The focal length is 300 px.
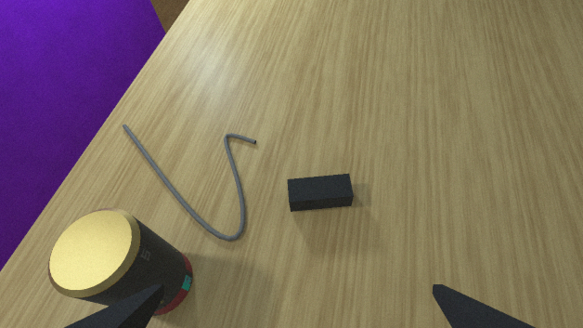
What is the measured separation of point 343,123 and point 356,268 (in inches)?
7.78

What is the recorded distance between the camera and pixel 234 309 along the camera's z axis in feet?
0.988

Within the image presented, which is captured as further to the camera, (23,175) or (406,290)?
(23,175)

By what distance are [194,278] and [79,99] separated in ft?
2.427

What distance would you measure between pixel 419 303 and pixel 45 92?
88.6 cm

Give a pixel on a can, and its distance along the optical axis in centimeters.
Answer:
(117, 261), 21.1 centimeters

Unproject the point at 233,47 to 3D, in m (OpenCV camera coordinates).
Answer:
(-0.102, -0.203, 0.527)

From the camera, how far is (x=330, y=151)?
39.5cm

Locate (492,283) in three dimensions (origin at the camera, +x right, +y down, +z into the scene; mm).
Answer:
(199, 119, 297)

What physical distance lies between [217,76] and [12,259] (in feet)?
1.157

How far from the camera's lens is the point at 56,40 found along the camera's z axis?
28.63 inches

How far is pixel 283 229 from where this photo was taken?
0.343 m

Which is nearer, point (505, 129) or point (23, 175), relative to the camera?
point (505, 129)

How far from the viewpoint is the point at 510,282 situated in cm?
29.7

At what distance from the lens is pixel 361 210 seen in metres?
0.348

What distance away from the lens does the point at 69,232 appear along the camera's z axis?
0.225 metres

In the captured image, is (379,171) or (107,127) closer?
(379,171)

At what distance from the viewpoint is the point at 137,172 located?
15.71 inches

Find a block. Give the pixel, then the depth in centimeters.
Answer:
[319, 192], 33.4 centimeters
